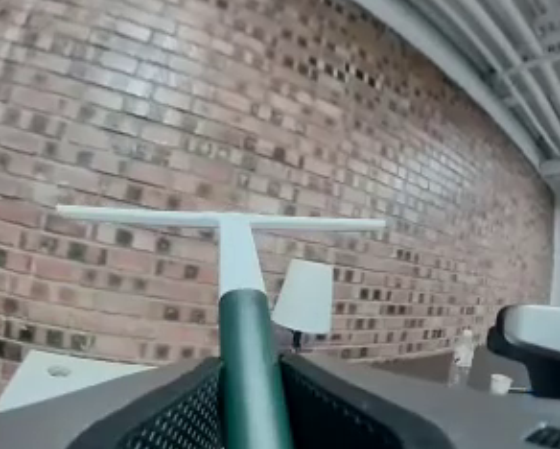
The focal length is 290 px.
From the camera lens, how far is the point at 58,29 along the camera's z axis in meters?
0.586

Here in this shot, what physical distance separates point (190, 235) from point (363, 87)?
0.948m

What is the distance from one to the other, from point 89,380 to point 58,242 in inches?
13.78

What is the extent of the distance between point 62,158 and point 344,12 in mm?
1288

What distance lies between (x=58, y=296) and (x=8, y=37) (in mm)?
748

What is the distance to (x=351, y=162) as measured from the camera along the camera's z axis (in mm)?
1105

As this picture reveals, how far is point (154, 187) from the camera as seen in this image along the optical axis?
74.2 centimetres

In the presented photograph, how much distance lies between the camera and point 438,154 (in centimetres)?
142.8

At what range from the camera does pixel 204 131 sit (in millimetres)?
814

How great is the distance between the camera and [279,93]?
3.108ft

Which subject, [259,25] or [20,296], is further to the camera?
[259,25]

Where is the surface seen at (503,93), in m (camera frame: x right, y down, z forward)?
(1.814, -1.019, 1.913)

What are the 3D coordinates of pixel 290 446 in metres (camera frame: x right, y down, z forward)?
(0.005, 0.077, 0.088)

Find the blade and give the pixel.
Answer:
(213, 219)

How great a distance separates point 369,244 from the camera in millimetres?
1142

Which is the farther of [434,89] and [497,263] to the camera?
[497,263]

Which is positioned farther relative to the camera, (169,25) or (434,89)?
(434,89)

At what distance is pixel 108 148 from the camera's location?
0.679 metres
